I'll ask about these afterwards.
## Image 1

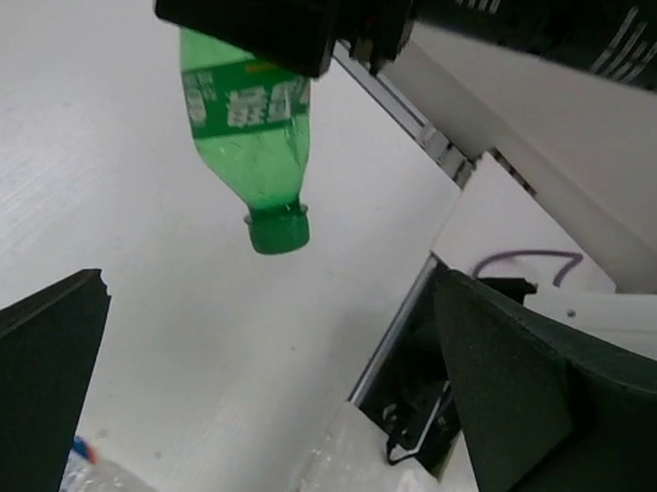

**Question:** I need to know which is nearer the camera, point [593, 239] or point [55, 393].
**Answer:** point [55, 393]

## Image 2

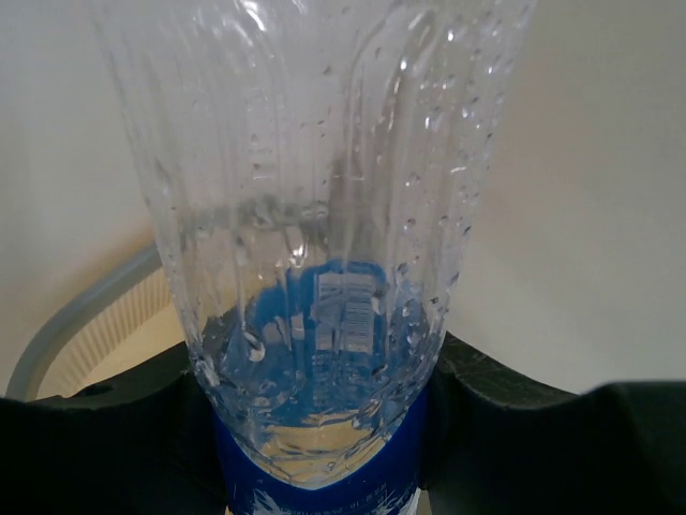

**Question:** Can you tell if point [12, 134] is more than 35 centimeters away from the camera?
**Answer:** no

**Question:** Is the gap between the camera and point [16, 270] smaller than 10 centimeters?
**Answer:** no

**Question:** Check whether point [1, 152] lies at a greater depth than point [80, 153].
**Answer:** no

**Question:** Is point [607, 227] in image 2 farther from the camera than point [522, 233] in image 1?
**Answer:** no

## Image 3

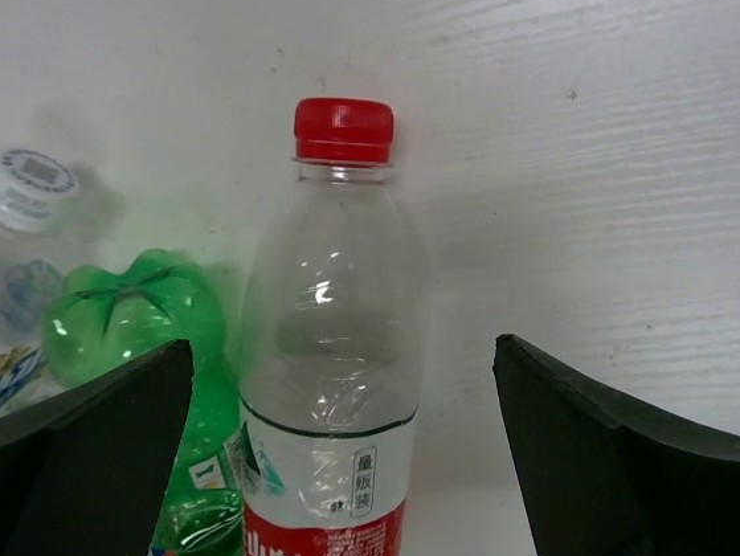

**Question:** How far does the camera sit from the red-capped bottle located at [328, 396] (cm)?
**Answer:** approx. 17 centimeters

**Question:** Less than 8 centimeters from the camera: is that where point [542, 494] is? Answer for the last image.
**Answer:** no

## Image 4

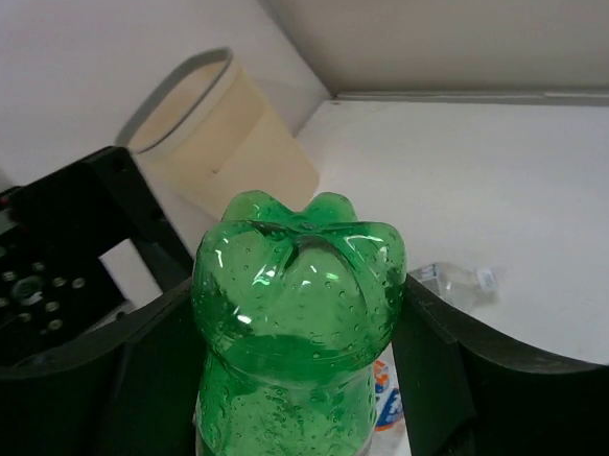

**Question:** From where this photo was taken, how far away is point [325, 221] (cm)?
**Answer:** approx. 12 centimeters

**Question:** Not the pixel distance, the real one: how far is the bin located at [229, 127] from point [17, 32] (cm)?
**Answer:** approx. 39 centimeters

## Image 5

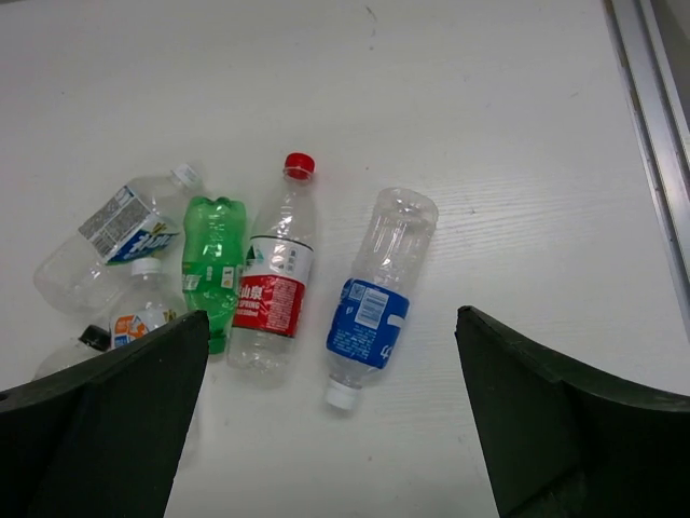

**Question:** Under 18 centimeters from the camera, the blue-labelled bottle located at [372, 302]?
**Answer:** no

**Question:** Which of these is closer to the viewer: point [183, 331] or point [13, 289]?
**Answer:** point [183, 331]

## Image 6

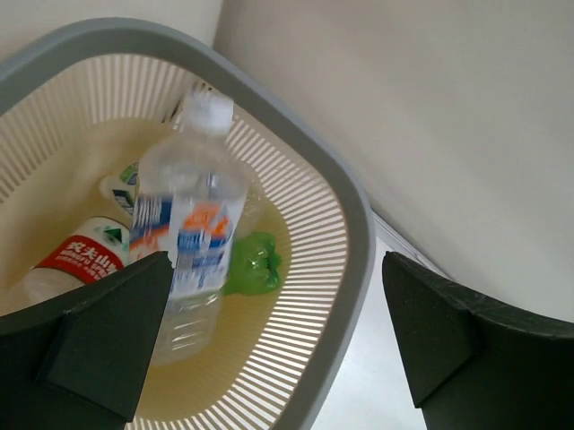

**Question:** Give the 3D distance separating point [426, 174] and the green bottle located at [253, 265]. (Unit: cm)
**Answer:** approx. 37 centimeters

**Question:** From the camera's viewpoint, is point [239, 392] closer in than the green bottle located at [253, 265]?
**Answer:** yes

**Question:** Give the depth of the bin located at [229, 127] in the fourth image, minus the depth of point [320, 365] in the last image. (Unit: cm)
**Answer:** 43 centimeters

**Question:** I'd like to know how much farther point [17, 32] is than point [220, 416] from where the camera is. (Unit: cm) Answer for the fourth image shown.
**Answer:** approx. 56 centimeters

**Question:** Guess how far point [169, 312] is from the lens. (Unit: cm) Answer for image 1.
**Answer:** approx. 46 centimeters

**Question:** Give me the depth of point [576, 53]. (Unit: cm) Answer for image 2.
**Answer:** approx. 38 centimeters

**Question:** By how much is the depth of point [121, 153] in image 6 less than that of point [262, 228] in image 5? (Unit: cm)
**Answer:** 8 centimeters

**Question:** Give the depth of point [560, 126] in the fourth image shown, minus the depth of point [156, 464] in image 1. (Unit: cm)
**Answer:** 16 centimeters

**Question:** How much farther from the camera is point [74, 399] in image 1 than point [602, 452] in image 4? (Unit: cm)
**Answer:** 8 centimeters

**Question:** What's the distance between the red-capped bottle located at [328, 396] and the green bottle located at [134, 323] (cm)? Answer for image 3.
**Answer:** approx. 7 centimeters

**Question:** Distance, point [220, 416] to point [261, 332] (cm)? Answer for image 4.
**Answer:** approx. 4 centimeters

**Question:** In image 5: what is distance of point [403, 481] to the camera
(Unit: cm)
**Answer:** approx. 40 centimeters

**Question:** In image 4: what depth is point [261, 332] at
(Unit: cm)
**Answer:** approx. 10 centimeters

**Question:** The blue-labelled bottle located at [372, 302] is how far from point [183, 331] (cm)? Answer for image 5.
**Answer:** approx. 26 centimeters

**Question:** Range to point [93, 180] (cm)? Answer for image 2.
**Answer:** approx. 21 centimeters

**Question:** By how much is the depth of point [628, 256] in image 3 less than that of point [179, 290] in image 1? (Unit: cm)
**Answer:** 29 centimeters

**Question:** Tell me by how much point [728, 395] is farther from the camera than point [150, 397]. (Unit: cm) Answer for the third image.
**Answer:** approx. 7 centimeters

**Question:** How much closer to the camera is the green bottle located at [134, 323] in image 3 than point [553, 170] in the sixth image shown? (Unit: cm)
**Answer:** 28 centimeters

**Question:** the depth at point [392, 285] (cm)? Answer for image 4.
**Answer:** approx. 12 centimeters

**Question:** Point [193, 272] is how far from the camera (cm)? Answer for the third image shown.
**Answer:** approx. 19 centimeters

